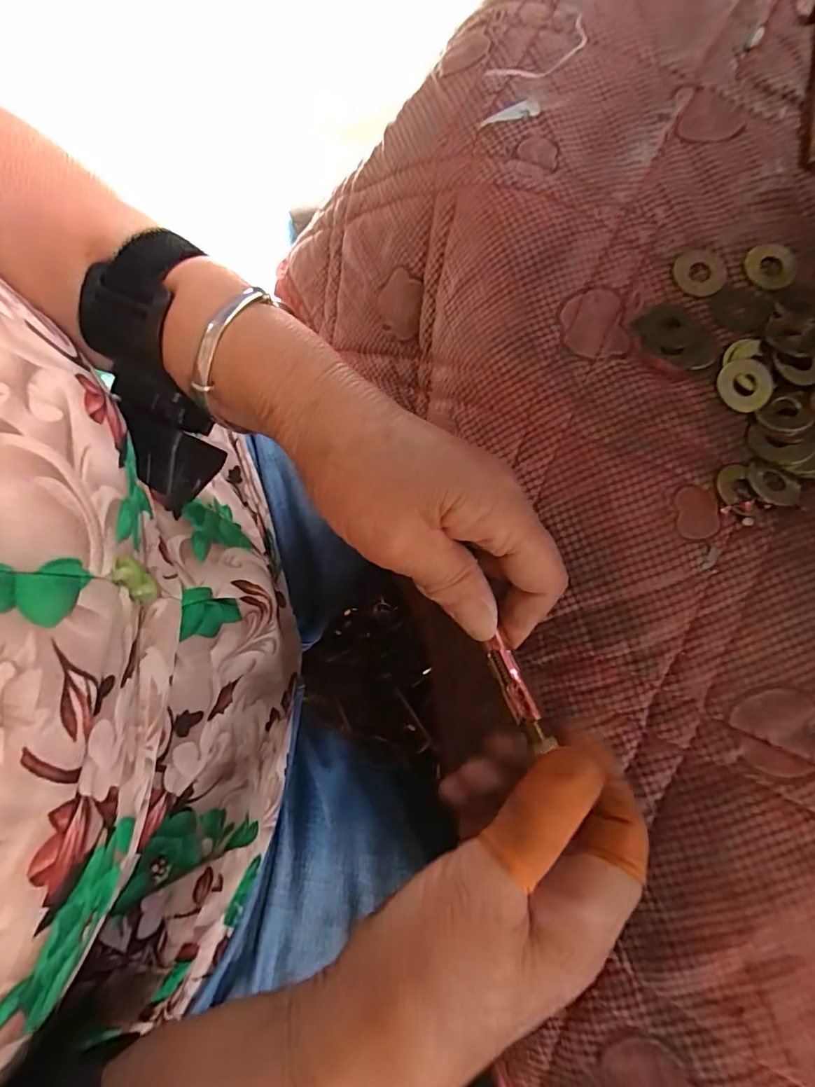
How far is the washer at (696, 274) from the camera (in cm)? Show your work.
Endpoints: (671, 273), (727, 273)
Real span ≈ 2.7 cm
Span in pixels = 727 - 671 = 56 px
Focal length ≈ 490 px
Distance from the camera = focal length * real span / span in pixels = 490 * 2.7 / 56 = 23.6 cm
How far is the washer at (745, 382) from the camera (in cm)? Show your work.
Endpoints: (716, 386), (774, 386)
Real span ≈ 2.7 cm
Span in pixels = 774 - 716 = 58 px
Distance from the camera = focal length * real span / span in pixels = 490 * 2.7 / 58 = 22.8 cm
